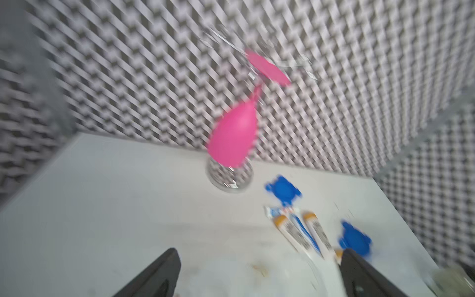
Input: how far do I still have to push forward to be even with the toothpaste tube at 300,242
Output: 23.1 cm.
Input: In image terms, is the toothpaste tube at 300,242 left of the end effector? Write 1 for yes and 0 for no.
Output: 0
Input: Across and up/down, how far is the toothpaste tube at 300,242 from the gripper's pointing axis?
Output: Right 12.4 cm / down 28.6 cm.
